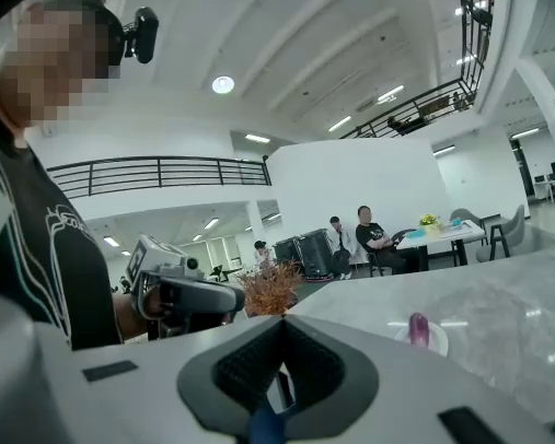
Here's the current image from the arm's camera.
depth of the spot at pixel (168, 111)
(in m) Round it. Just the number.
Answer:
3.9
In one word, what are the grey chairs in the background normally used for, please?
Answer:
Sitting
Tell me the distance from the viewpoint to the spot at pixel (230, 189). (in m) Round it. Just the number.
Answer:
4.2
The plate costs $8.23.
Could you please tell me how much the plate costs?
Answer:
$8.23
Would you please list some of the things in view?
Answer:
People, tables, chairs, railings, ceiling lights, dried plant, plate
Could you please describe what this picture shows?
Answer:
A wide-angle view from a gripper shows a bright, white two-level indoor space with a person holding a device on the left, people sitting in the background, and a purple object on a plate on a grey surface.
